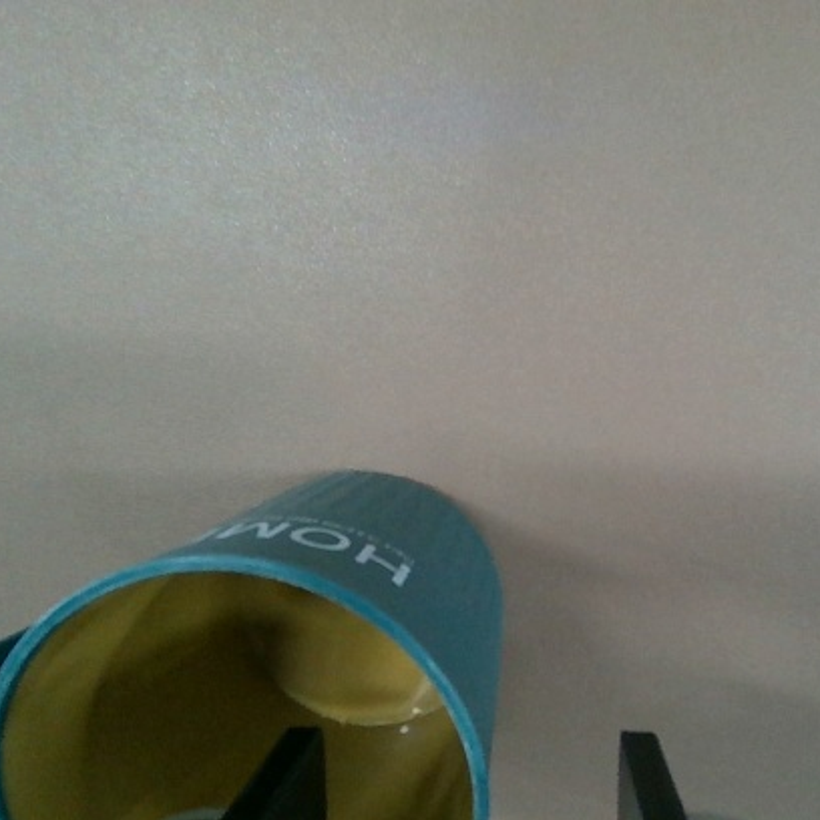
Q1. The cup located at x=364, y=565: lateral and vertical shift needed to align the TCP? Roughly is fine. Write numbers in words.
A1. left by two centimetres / up by five centimetres

